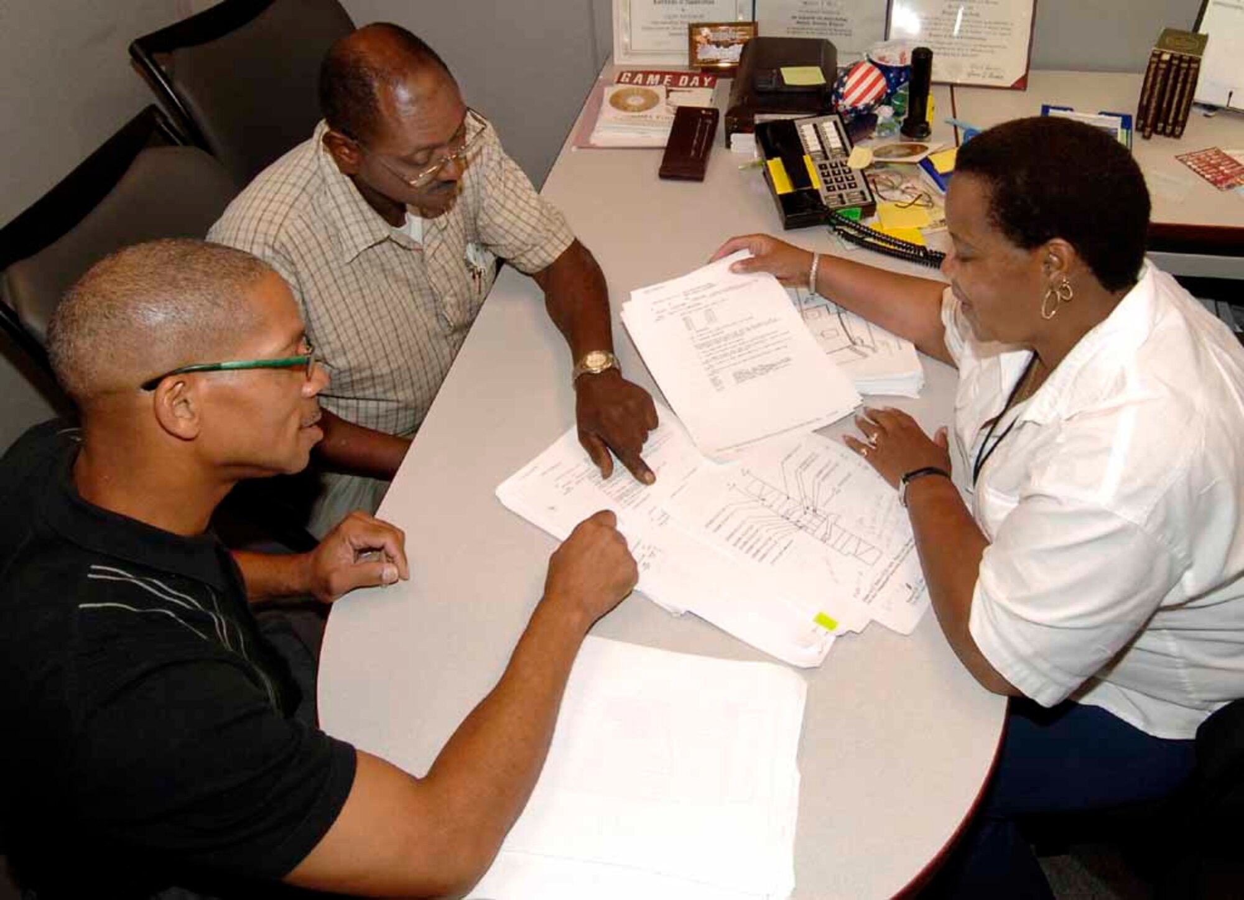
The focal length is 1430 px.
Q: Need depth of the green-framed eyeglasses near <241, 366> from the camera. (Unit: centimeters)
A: 112.7 cm
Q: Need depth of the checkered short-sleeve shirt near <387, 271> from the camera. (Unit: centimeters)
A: 152.5 cm
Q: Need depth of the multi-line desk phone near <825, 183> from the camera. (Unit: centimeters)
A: 166.6 cm
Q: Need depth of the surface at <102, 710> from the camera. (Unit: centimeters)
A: 98.8 cm
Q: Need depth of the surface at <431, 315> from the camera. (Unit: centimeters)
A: 160.0 cm
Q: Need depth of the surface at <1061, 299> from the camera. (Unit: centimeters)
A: 114.6 cm
